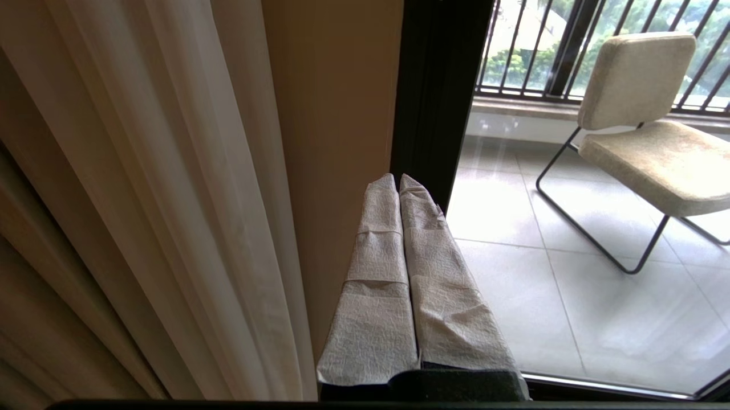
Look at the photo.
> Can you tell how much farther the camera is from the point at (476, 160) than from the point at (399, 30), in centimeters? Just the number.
162.2
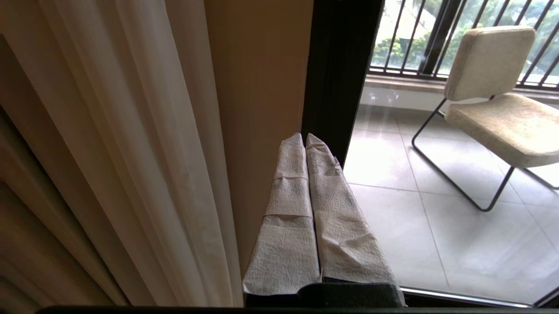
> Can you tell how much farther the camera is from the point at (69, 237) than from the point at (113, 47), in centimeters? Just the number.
18.4
